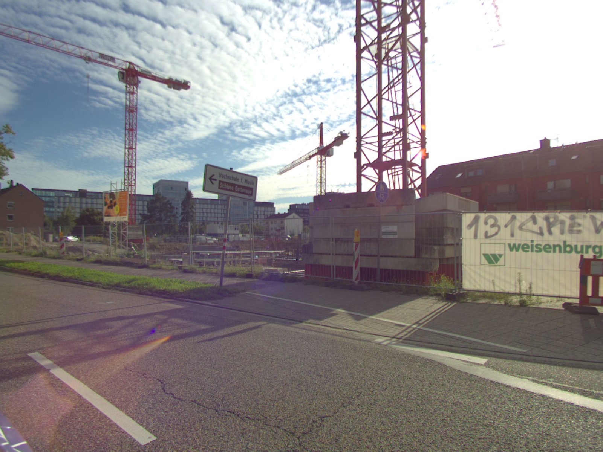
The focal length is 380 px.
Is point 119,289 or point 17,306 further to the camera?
point 119,289

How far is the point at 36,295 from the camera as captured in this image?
9.77 m

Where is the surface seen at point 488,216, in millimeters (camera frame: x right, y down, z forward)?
(4221, -222, 8648)

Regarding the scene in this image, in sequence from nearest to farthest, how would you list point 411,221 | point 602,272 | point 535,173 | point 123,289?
point 602,272 → point 123,289 → point 411,221 → point 535,173

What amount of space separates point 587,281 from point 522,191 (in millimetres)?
49087

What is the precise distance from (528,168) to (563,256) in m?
50.2

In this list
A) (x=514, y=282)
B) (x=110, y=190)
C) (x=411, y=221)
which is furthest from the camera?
(x=110, y=190)

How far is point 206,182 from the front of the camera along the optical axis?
9.53 meters

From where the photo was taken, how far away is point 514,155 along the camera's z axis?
56.3 meters

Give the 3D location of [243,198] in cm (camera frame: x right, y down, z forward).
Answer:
(-162, -74, 1040)

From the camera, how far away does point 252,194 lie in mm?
10647

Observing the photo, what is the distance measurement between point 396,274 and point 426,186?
143 inches

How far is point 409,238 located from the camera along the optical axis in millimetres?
11615

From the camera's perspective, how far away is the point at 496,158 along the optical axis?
58.4 meters

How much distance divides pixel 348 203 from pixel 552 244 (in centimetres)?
618

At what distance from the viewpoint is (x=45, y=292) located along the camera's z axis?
1028cm

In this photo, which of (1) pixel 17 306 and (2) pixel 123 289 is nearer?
(1) pixel 17 306

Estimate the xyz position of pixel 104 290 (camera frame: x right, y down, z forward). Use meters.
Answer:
(-5.80, 1.86, 10.88)

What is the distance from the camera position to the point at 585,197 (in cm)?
4613

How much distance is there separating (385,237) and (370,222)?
8.17 feet

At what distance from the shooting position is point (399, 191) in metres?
11.8

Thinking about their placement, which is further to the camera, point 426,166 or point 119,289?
point 426,166

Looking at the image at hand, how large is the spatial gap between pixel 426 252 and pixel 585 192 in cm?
4606
